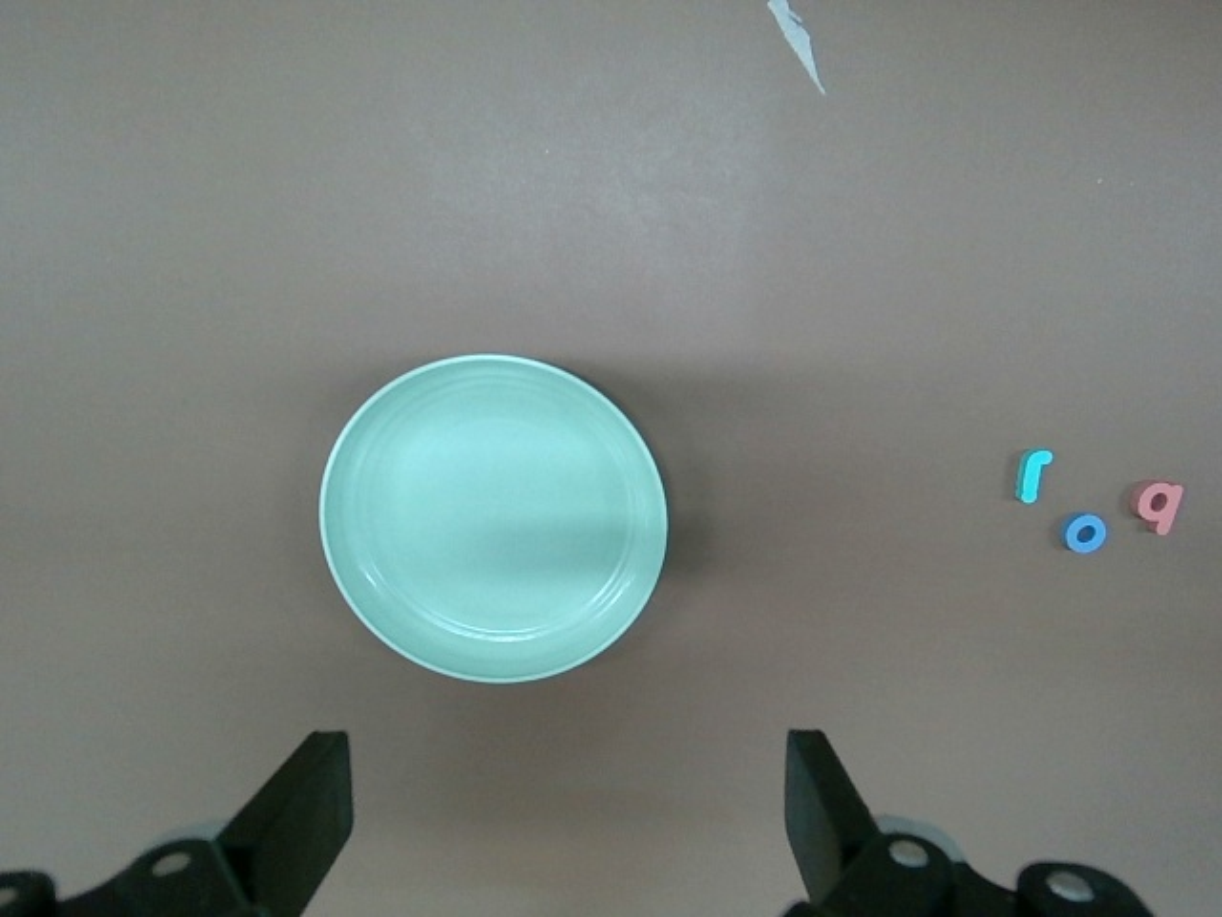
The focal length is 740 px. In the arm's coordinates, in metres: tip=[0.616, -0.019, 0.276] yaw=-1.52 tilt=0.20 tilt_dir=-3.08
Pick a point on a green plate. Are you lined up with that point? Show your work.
Green plate: pixel (493, 501)
Spot straight below the gripper: (596, 440)
Offset right in the picture ~ -0.062 m
Offset up in the picture ~ -0.036 m
Picture right, in the arm's axes = (cos(yaw), sin(yaw)) = (cos(-1.52), sin(-1.52)) = (0.051, -0.999)
Picture up, in the arm's axes = (-sin(yaw), cos(yaw)) = (0.999, 0.051)
Move = offset right * picture right + offset up * picture up = -0.062 * (0.051, -0.999) + (-0.036) * (0.999, 0.051) = (-0.039, 0.060) m
New position = tip + move = (0.616, -0.019) + (-0.039, 0.060) = (0.577, 0.041) m
Length of the move = sqrt((-0.039)**2 + 0.060**2) = 0.072 m
Lined up (within 0.02 m)? 0.072 >= 0.02, so no
